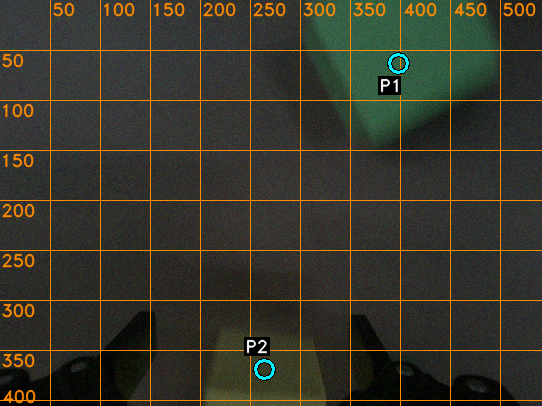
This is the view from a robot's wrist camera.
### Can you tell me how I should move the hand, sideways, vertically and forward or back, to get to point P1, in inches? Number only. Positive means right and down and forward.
[2.4, -4.8, -0.8]

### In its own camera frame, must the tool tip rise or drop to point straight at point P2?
down

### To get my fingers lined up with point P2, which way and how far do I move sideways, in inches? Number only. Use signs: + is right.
0.2

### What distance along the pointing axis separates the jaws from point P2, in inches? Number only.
0.6

